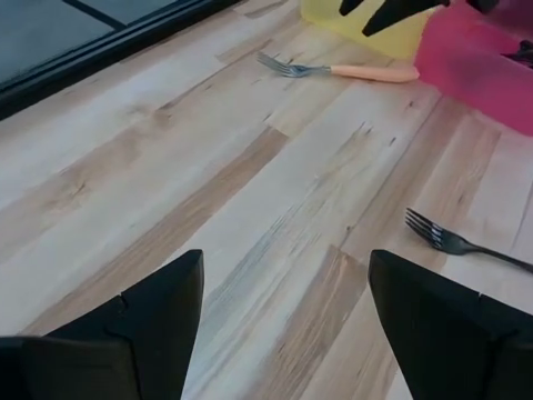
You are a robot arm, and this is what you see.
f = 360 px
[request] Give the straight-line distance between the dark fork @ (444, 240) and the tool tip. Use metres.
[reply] 0.248 m.
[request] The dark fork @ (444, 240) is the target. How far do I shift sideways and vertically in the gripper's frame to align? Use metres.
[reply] 0.151 m right, 0.078 m down.
